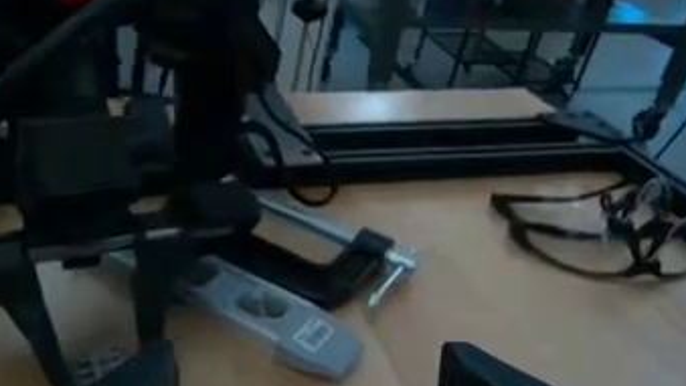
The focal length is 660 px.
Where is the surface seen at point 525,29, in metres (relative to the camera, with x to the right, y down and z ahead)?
(0.696, -0.633, 2.789)

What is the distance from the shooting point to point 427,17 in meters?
2.649

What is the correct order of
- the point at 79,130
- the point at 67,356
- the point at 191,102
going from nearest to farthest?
the point at 79,130 < the point at 67,356 < the point at 191,102

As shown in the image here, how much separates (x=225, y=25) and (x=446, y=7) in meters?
2.357

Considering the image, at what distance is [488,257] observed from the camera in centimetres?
48.5

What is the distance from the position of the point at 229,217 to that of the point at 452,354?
0.265 m

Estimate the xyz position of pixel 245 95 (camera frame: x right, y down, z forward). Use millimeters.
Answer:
(-71, -69, 480)

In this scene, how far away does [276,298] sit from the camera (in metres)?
0.387

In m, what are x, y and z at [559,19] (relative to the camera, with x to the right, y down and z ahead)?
(0.829, -0.672, 2.808)

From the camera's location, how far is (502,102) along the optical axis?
0.757 meters

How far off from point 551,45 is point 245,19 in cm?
309.6

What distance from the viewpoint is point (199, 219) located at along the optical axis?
350mm

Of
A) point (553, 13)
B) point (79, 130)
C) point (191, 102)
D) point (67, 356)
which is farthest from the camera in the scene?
point (553, 13)

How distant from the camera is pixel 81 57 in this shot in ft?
1.037

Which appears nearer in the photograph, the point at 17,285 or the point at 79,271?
the point at 17,285

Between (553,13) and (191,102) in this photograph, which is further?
(553,13)

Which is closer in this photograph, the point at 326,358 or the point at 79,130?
the point at 79,130

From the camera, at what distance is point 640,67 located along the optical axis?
342.4cm

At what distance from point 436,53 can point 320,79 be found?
0.789 metres

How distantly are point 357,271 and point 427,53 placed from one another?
303.3cm

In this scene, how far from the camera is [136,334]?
36.2cm

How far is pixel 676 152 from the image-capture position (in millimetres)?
2856

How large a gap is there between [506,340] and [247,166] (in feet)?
0.748
